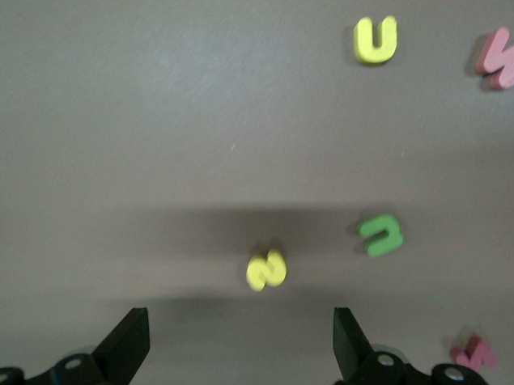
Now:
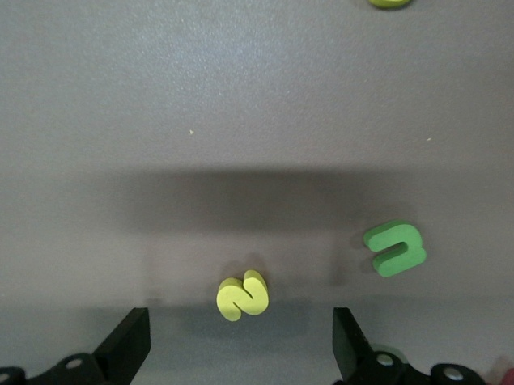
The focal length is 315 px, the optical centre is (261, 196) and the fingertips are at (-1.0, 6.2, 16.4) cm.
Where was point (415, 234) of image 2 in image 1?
[394, 223]
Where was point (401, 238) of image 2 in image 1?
[384, 226]
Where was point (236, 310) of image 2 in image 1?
[260, 282]
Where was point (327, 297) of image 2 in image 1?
[330, 274]
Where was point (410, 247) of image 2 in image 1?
[391, 233]
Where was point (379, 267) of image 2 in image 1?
[367, 249]
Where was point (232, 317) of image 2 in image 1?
[257, 288]
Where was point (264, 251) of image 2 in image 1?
[282, 235]
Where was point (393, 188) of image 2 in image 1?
[377, 192]
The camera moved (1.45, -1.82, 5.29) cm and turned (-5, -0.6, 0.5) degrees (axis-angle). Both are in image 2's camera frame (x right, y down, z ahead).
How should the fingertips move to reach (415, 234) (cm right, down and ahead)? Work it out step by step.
Match in image 1: (394, 223)
Lens distortion: small
With the camera's turn undone = (394, 223) rotated by (5, 0.6, -0.5) degrees = (398, 194)
Shift in y = 194 - 234 = -40 px
Pixels from centre = 194 - 196 = -2 px
Depth = (focal length × move down - pixels from centre × move ahead) / shift = (315 × (-1.82) - (-2) × 5.29) / (-40) = (-573.3 - (-10.58)) / (-40) = -562.72 / (-40) = 14.1 cm
Right of the camera = (x - centre x) × depth / focal length = (415 - 261) × 14.1 / 315 = 6.9 cm
Down from the camera = (y - centre y) × depth / focal length = (234 - 196) × 14.1 / 315 = 1.7 cm
Offset = (right, down, depth) - fingertips = (6.9, 1.7, 14.1) - (-1.0, 6.2, 16.4) = (7.9, -4.5, -2.3) cm
Between the fingers? no
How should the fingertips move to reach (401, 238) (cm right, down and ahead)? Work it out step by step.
Match in image 1: (384, 226)
Lens distortion: small
With the camera's turn undone = (384, 226) rotated by (5, 0.6, -0.5) degrees = (387, 197)
Shift in y = 197 - 238 = -41 px
Pixels from centre = 197 - 196 = 1 px
Depth = (focal length × move down - pixels from centre × move ahead) / shift = (315 × (-1.82) - 1 × 5.29) / (-41) = (-573.3 - 5.29) / (-41) = -578.59 / (-41) = 14.1 cm
Right of the camera = (x - centre x) × depth / focal length = (401 - 261) × 14.1 / 315 = 6.3 cm
Down from the camera = (y - centre y) × depth / focal length = (238 - 196) × 14.1 / 315 = 1.9 cm
Offset = (right, down, depth) - fingertips = (6.3, 1.9, 14.1) - (-1.0, 6.2, 16.4) = (7.3, -4.3, -2.3) cm
Between the fingers? no
